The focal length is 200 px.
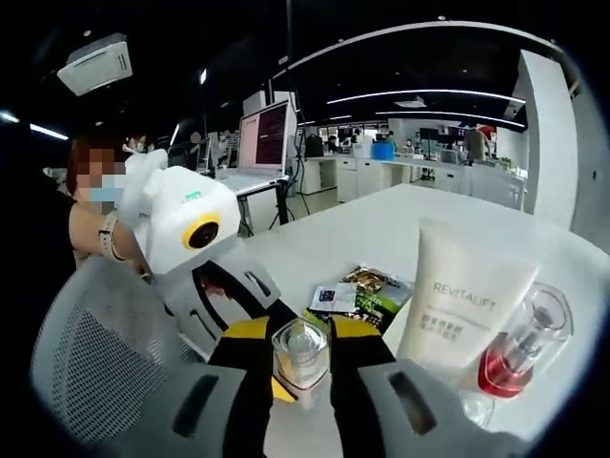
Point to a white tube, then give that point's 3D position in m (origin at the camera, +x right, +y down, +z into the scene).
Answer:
[464, 304], at (0.068, 0.032, 0.060)

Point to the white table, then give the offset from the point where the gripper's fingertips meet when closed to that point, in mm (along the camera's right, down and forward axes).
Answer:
(380, 229), offset (191, -53, 372)

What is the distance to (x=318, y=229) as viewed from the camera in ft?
1.749

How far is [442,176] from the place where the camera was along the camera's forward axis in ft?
5.810

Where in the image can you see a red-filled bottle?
(518, 344)

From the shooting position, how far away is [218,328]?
12.0 cm

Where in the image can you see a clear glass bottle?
(300,355)

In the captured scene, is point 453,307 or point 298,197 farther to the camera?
point 298,197

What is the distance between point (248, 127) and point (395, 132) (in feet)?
17.119

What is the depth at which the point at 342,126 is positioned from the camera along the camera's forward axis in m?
4.803

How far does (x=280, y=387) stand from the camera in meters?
0.106

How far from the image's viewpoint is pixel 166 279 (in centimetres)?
11.0

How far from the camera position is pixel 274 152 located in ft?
1.865

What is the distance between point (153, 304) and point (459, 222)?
75.9 centimetres

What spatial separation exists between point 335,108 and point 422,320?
5.668 m

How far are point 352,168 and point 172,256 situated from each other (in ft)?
9.626

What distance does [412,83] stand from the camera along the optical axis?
2961 millimetres

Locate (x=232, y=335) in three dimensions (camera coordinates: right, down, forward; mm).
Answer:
(-34, 51, 81)

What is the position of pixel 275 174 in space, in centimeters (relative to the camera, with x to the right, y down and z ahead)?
(-8.1, -16.1, 57.6)

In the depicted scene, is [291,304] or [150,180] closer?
[150,180]

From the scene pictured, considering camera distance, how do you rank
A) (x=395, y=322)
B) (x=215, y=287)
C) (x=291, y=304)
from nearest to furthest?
(x=215, y=287)
(x=395, y=322)
(x=291, y=304)
